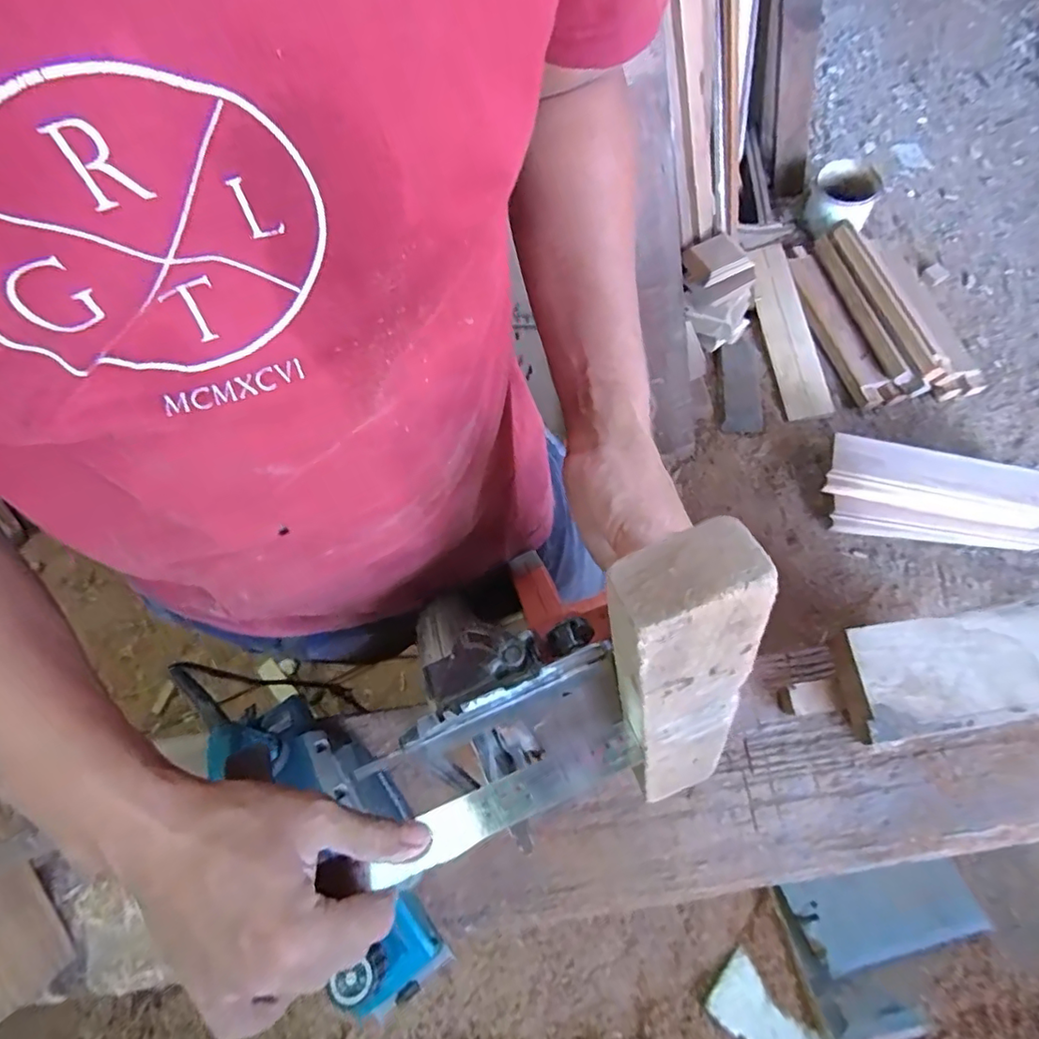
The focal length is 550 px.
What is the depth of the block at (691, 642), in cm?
32.3
